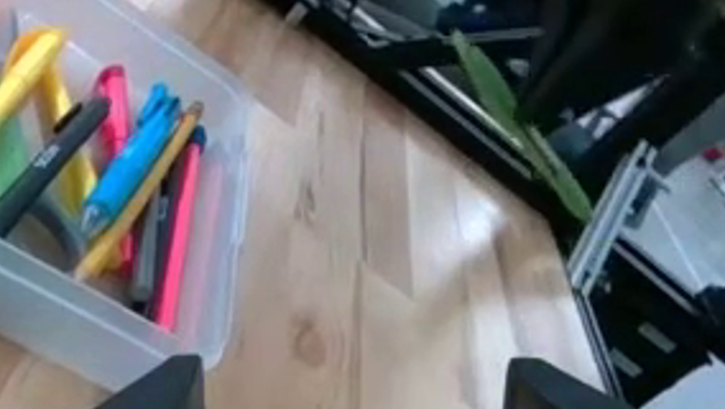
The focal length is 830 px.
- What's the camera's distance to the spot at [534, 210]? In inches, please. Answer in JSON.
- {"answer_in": 31.7}
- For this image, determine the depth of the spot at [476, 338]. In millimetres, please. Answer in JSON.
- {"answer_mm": 508}
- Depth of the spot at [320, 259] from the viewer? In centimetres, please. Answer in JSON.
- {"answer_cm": 44.0}
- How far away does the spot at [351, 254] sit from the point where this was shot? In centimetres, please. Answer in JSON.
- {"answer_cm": 47.2}
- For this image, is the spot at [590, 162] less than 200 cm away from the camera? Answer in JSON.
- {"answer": true}
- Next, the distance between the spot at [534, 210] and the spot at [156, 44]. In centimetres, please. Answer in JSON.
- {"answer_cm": 48.1}
